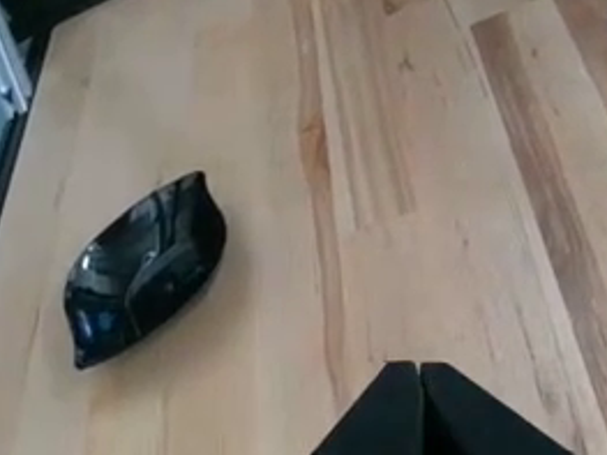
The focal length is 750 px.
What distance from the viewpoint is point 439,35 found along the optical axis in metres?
0.411

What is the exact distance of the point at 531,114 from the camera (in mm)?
345

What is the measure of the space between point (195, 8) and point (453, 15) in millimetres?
217

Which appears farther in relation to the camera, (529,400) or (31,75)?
(31,75)

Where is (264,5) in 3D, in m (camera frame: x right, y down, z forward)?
(-0.025, -0.149, 0.516)

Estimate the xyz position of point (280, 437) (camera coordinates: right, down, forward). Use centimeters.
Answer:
(-0.9, 8.4, 29.9)

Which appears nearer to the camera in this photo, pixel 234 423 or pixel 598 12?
pixel 234 423

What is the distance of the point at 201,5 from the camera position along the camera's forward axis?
1.817 feet

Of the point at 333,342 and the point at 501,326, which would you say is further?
the point at 333,342

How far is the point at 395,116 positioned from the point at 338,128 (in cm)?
3.3

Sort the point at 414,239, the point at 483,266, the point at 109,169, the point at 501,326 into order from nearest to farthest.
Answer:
the point at 501,326 < the point at 483,266 < the point at 414,239 < the point at 109,169

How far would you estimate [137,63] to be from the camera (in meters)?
0.542

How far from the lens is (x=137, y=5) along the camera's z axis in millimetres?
600

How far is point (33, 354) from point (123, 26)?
290 mm

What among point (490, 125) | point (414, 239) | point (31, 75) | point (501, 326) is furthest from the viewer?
point (31, 75)

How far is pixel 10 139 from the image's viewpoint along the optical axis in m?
0.555

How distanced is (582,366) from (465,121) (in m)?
0.144

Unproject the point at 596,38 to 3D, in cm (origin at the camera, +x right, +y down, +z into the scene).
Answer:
(14.2, -9.1, 35.7)

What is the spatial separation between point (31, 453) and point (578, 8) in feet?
1.129

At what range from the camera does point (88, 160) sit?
492 millimetres

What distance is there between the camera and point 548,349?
27.0 centimetres

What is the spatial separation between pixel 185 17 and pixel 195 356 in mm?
296

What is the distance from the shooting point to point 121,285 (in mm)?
354
